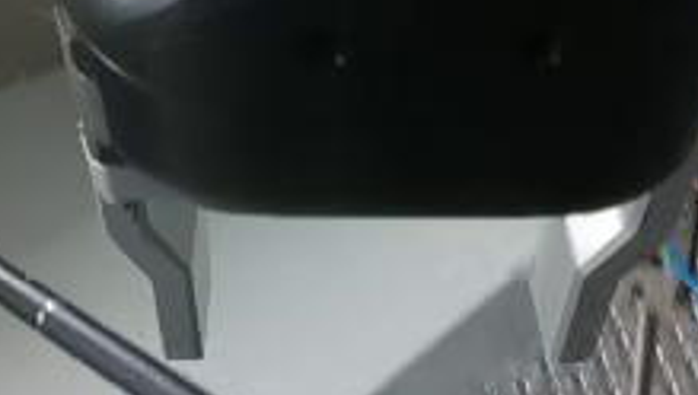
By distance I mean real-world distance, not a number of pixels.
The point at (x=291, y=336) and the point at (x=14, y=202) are 0.82 m apart.
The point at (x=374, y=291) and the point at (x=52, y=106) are 1.20 m apart.
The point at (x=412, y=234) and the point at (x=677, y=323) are 1.31 m apart.
